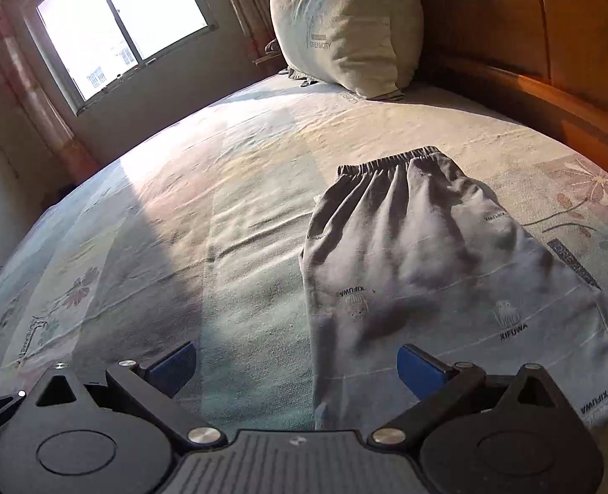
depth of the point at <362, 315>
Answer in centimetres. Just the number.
20.7

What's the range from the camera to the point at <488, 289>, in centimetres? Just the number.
18.1

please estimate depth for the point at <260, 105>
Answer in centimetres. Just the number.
89.7

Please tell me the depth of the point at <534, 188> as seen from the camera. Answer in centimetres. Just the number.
26.0

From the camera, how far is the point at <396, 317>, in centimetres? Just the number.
19.6

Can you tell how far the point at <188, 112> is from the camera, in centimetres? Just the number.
224.7

